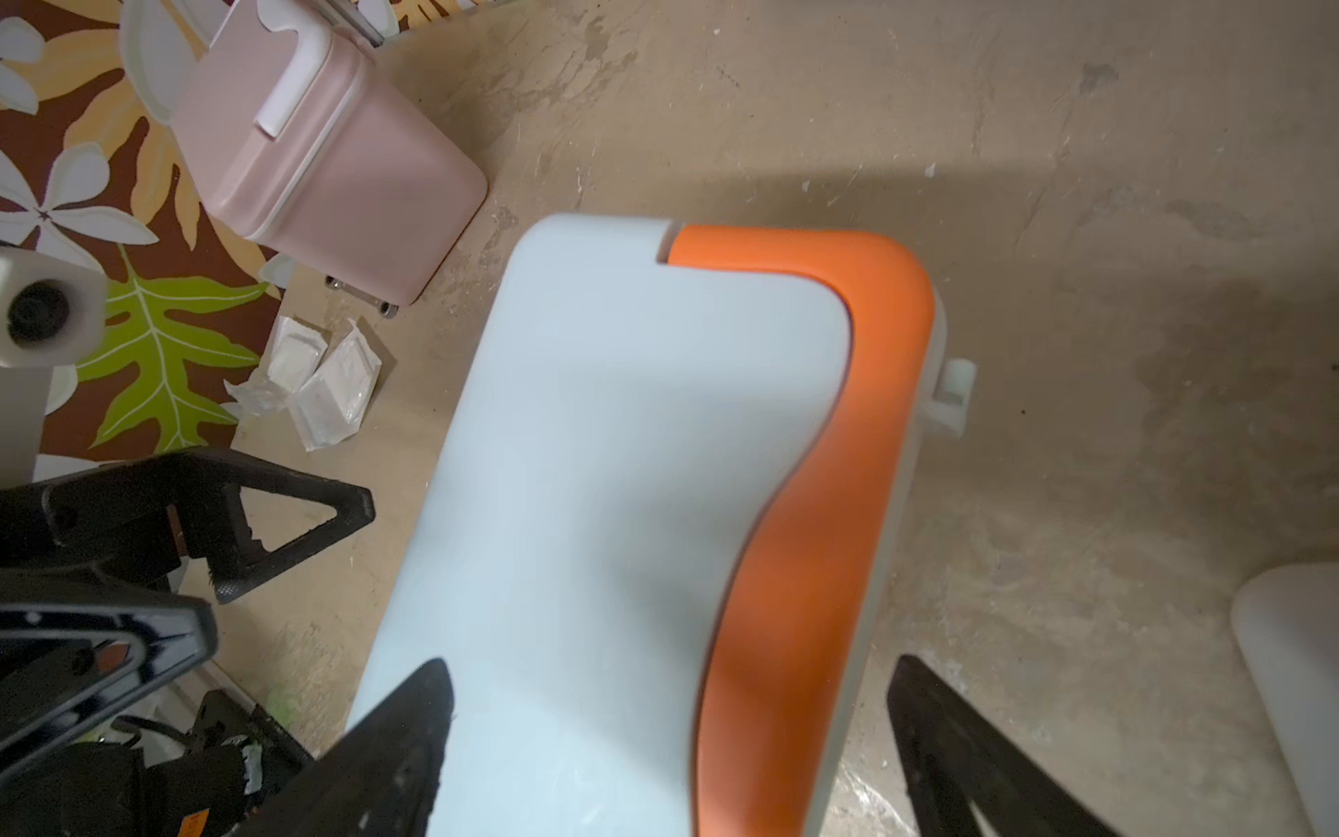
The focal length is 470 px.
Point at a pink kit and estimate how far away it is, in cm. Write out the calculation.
Pixel: (323, 167)
Edge pixels: (261, 243), (378, 73)
Size in pixels = sqrt((378 - 261)^2 + (243 - 73)^2) = 206 px
Physical size: about 14.6 cm
Distance = focal length * physical size / size in pixels = 470 * 14.6 / 206 = 33.3 cm
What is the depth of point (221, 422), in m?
0.599
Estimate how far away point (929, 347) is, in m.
0.117
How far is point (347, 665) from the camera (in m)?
0.395
